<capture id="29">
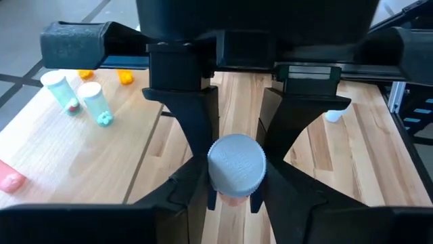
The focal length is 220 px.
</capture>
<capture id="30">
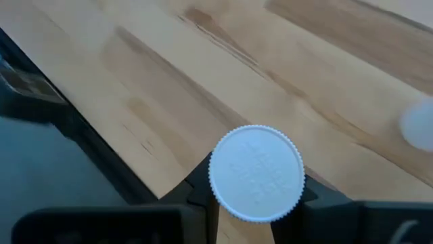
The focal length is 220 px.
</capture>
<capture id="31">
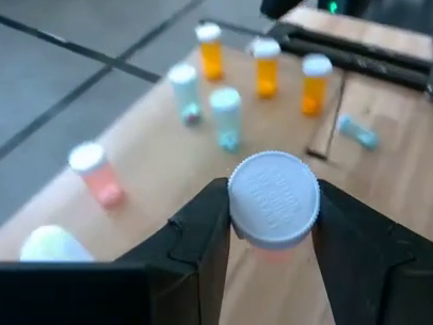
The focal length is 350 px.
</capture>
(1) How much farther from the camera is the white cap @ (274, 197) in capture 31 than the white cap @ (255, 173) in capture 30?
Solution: 3.4 cm
